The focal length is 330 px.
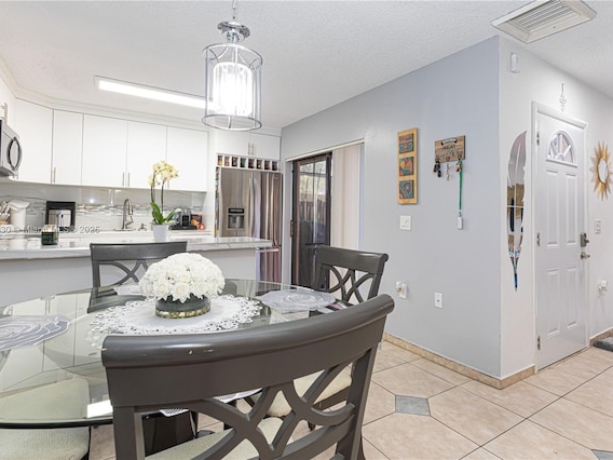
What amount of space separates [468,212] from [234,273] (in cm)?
187

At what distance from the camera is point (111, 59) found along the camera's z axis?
278 cm

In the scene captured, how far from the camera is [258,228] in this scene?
181 inches

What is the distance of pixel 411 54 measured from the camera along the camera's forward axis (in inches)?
104

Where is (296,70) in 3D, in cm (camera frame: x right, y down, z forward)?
(-9, -142, 297)

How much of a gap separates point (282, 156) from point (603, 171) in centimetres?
371

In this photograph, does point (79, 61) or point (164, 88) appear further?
point (164, 88)

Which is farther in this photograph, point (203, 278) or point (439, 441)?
point (439, 441)

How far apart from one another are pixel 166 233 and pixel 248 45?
1556mm

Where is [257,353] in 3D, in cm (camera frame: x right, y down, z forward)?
(-7, 18, 48)

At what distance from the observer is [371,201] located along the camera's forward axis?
3.39 meters

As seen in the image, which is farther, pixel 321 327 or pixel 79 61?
pixel 79 61

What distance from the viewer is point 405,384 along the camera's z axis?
237cm

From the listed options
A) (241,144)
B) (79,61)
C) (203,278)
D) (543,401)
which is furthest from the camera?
(241,144)

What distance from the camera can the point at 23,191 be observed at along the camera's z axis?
3.90m

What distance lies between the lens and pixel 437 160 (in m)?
2.73

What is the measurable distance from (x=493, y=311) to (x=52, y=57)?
3.98 m

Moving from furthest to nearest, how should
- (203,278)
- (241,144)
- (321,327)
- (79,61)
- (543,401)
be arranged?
1. (241,144)
2. (79,61)
3. (543,401)
4. (203,278)
5. (321,327)

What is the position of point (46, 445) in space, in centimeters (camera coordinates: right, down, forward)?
(-73, 60, 94)

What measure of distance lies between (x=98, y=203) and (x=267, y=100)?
2606 mm

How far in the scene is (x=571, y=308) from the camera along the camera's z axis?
2.93 meters

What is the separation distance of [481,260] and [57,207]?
4.59 meters

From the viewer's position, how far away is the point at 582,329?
3.05 metres
